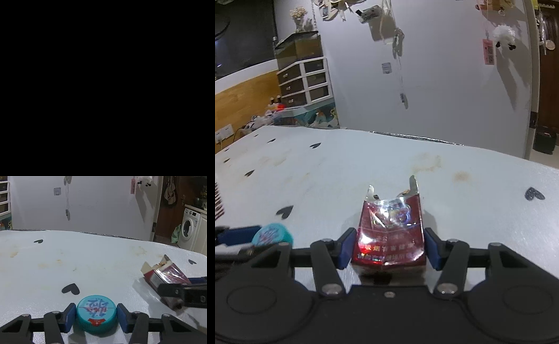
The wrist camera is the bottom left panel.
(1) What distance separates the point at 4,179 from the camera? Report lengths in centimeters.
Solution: 78.0 cm
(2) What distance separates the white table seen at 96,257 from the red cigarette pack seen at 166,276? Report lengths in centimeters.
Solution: 15.3 cm
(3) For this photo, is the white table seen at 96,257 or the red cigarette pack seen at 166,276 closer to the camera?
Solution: The red cigarette pack
